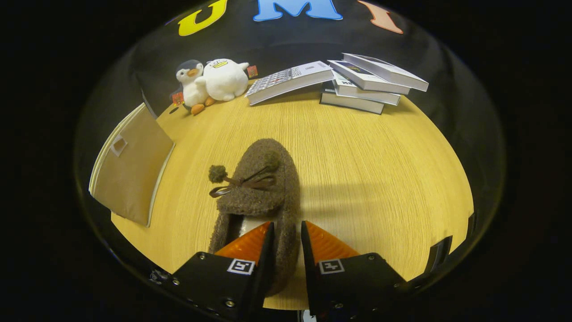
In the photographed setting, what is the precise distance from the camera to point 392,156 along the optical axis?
23.0 cm

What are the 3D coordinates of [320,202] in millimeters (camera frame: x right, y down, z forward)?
(44, 59, 204)

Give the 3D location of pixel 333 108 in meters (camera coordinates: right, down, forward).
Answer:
(0.105, -0.162, 0.320)

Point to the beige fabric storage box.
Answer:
(130, 165)

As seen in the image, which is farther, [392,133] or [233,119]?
[233,119]

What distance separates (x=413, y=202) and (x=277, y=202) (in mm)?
221

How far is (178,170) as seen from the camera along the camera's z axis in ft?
0.911

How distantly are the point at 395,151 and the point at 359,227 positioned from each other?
0.599 feet

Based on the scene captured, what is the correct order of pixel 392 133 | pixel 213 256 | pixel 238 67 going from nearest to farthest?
pixel 213 256, pixel 392 133, pixel 238 67

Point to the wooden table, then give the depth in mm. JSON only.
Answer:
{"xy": [379, 178], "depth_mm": 209}

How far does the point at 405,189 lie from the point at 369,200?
79 millimetres

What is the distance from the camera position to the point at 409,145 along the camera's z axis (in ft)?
0.776

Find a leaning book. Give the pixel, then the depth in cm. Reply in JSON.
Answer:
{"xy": [290, 80], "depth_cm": 30.6}

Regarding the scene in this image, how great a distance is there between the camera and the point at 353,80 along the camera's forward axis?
10.78 inches

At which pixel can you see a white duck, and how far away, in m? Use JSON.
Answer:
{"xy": [210, 83], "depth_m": 0.346}

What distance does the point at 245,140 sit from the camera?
29.7cm

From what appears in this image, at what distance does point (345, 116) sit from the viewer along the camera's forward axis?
0.300 m

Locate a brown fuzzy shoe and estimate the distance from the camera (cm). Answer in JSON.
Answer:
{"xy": [261, 188], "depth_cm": 15.1}

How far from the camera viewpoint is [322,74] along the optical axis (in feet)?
0.935

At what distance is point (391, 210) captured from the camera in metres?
0.176

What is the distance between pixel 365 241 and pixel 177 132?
581 millimetres

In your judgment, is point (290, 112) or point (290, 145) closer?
point (290, 145)
